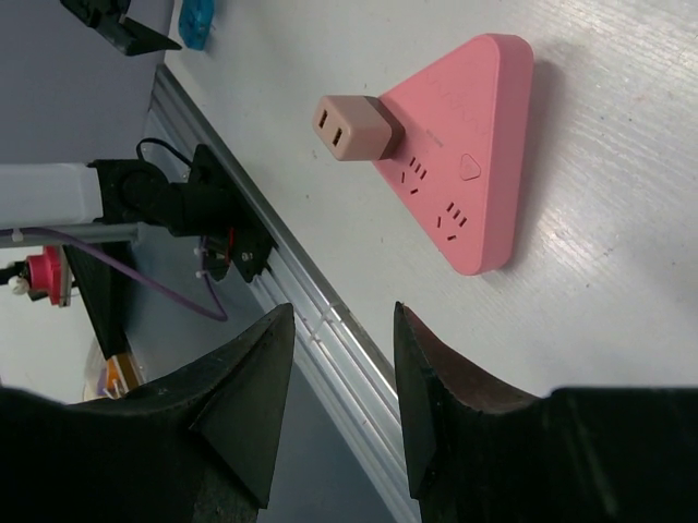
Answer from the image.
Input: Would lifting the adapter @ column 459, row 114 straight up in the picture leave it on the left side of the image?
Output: no
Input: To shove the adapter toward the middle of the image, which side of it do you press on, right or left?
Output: right
